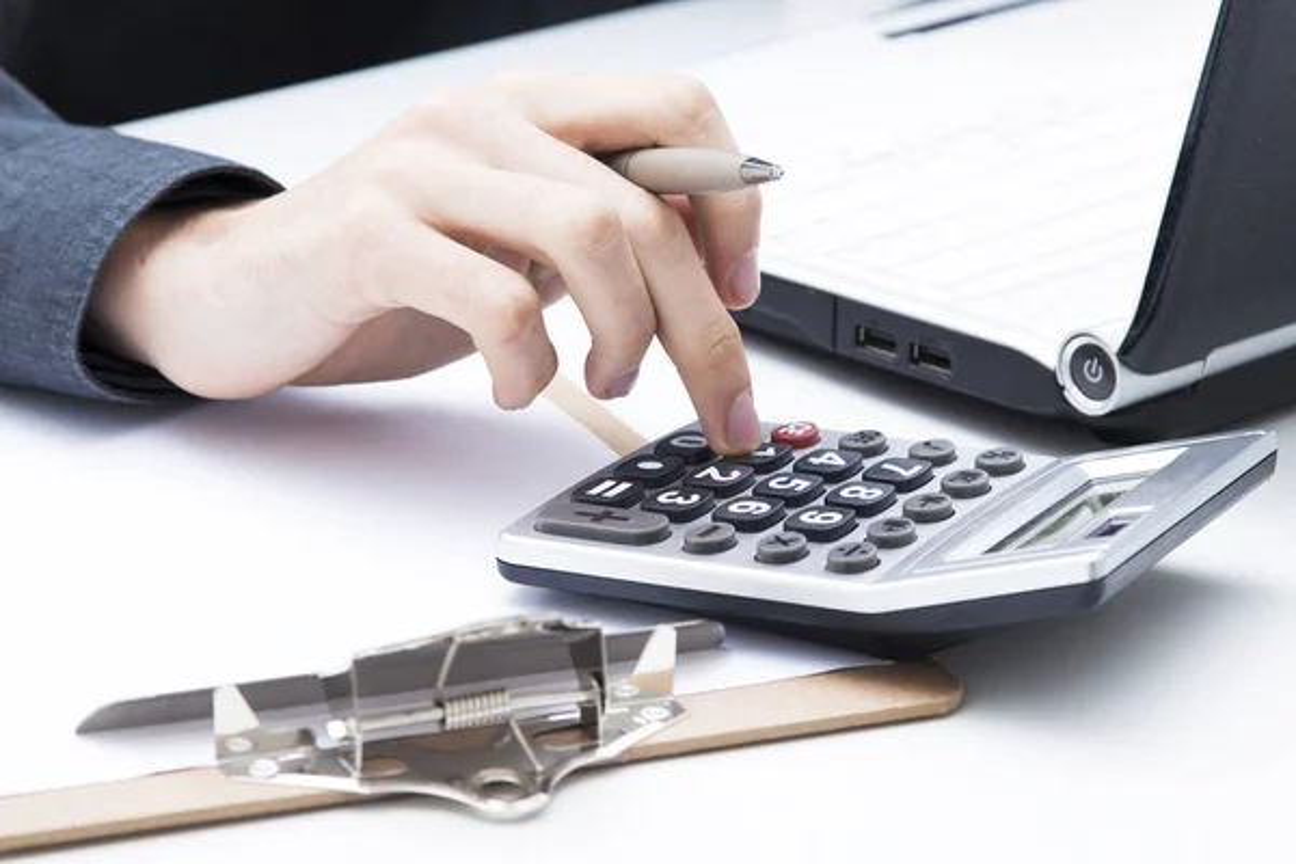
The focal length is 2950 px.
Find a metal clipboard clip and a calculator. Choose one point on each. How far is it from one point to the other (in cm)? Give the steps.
Metal clipboard clip: pixel (463, 716), depth ≈ 49.1 cm
Calculator: pixel (880, 530), depth ≈ 52.4 cm
Gap in the image plane ≈ 7.8 cm
Depth gap = 52.4 − 49.1 = 3.3 cm
Distance = √(gap in the image plane² + depth gap²) = √(7.8² + 3.3²) = 8.5 cm
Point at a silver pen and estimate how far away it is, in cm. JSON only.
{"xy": [692, 169], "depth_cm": 58.3}
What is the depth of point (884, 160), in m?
0.73
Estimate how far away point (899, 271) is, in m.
0.65
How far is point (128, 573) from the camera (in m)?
0.58
